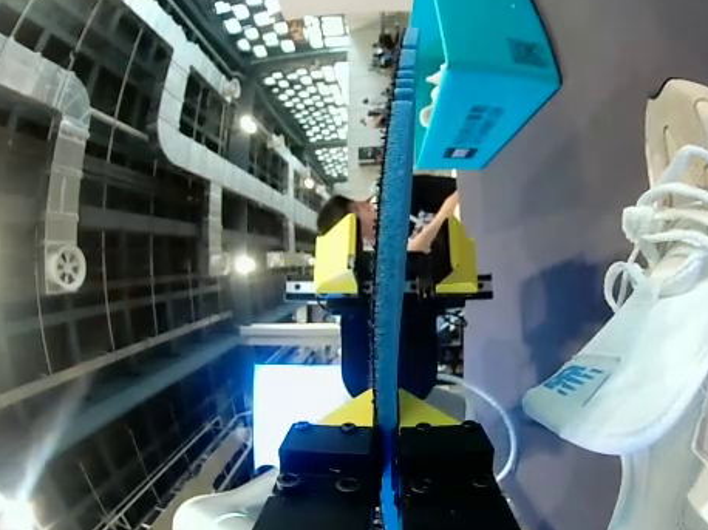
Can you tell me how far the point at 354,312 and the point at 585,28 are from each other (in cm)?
35.8

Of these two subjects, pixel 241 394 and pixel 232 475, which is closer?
pixel 232 475

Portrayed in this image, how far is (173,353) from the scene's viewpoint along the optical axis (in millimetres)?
5918

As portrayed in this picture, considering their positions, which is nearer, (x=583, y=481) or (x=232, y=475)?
(x=583, y=481)

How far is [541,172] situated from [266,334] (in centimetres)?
758.0

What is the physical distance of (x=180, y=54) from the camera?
479.7cm

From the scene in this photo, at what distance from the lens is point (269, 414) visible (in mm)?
1813

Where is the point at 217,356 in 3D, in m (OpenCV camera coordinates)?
(-3.149, 2.035, 6.752)

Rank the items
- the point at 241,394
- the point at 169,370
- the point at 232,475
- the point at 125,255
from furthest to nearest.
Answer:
the point at 241,394 > the point at 232,475 > the point at 169,370 > the point at 125,255

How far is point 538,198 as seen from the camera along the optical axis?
38.7 centimetres

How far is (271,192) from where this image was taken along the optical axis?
849.7 cm

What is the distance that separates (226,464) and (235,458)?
37.0 cm

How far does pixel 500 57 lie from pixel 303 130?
8.939m

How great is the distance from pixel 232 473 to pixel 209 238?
574.7cm

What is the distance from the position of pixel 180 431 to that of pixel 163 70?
7.205 m

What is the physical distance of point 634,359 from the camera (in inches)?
2.77

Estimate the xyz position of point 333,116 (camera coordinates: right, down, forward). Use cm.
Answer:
(-61.5, -388.9, 792.9)

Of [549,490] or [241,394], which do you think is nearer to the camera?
[549,490]

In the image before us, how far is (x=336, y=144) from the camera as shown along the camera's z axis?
8.298 metres

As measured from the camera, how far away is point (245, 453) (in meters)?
7.060

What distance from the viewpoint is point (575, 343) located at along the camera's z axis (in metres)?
0.301

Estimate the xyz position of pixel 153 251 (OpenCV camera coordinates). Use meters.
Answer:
(-3.902, -0.284, 5.463)

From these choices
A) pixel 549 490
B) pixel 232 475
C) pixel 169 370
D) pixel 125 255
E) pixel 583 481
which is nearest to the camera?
pixel 583 481
